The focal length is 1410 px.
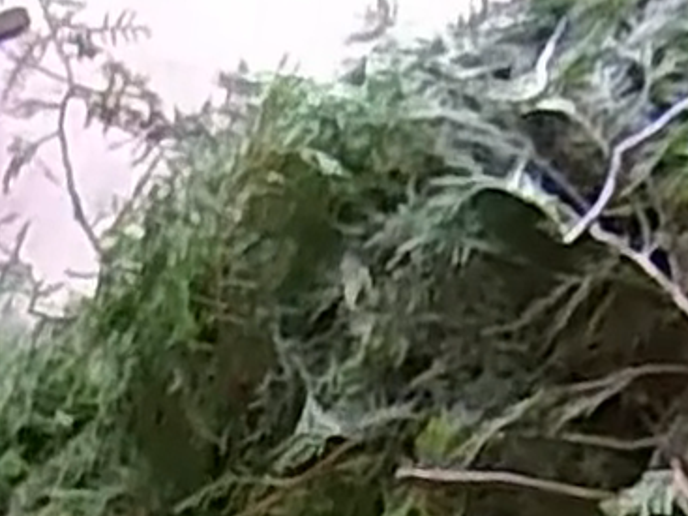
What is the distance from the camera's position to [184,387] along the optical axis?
0.782m

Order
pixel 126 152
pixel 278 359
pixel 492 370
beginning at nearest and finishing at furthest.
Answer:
pixel 492 370 → pixel 278 359 → pixel 126 152

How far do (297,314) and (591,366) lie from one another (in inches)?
6.89

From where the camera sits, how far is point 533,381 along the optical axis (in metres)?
0.694

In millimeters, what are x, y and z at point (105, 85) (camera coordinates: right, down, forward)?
(-162, -118, 951)

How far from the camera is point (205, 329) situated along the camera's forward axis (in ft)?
2.657

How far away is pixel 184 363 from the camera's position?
790 millimetres

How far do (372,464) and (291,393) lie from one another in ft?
0.293

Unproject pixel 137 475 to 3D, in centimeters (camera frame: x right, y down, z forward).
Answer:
(-12.0, 12.6, 81.0)

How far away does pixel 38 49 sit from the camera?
94.2 centimetres

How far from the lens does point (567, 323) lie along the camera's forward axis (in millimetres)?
691

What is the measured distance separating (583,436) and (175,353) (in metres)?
0.244

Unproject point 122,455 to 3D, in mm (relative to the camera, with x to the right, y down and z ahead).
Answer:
(-128, 114, 809)

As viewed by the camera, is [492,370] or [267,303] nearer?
[492,370]

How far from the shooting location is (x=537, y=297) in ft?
2.329

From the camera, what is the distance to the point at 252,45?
1799 mm

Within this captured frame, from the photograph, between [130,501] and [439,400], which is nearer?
[439,400]

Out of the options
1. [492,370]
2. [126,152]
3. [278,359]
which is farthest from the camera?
[126,152]

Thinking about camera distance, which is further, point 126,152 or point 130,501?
point 126,152

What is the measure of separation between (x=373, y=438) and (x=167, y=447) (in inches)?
5.68

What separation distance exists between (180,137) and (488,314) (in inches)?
14.27

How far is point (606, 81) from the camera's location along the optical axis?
2.449 ft

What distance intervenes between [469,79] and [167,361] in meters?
0.235
